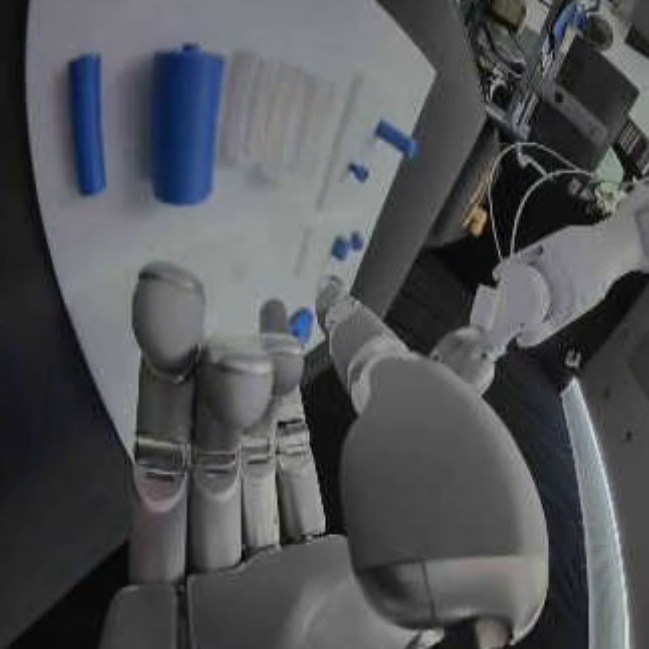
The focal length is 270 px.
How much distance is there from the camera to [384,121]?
0.836ft

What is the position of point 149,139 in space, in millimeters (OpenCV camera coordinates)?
(-91, -83, 117)

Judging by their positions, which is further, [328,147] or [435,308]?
[435,308]

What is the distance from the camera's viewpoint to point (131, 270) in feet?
0.478

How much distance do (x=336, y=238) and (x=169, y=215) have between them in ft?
0.674

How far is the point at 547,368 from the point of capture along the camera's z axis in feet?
7.377

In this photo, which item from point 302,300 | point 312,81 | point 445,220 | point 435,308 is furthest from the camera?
point 435,308

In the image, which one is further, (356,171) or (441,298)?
(441,298)

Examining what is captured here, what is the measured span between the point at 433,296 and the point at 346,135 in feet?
6.344

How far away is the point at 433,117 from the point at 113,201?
0.402 meters

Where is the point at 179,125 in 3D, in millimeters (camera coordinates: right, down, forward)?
(-63, -74, 102)

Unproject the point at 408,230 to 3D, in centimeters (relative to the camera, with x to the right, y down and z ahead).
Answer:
(18.1, -16.8, 56.5)

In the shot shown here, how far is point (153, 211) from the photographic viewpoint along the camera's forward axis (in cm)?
14.0

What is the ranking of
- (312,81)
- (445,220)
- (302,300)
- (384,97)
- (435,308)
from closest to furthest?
(312,81), (384,97), (302,300), (445,220), (435,308)

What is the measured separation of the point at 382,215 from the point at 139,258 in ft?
1.156

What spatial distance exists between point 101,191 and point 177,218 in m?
0.053

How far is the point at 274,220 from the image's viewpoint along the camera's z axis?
0.750ft

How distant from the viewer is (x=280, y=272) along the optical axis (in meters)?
0.279

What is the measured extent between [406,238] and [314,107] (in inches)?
17.29

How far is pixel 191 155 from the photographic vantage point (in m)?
0.114

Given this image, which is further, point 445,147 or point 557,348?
point 557,348

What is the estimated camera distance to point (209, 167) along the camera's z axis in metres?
0.127

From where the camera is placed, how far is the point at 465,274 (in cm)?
260.0
